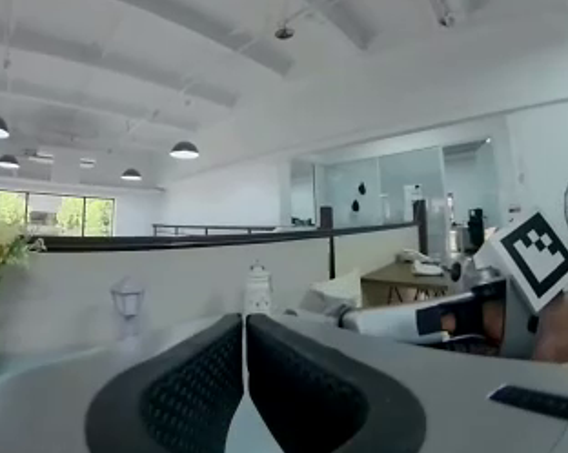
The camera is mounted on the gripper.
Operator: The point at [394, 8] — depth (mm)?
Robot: 2711 millimeters
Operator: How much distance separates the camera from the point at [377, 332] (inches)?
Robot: 8.4 inches
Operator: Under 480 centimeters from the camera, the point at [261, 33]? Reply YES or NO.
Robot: YES
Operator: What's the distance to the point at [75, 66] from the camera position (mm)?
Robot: 3005 millimeters
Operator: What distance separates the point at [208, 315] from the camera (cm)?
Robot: 82.5 centimeters
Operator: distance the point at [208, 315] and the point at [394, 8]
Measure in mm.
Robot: 3866 millimeters
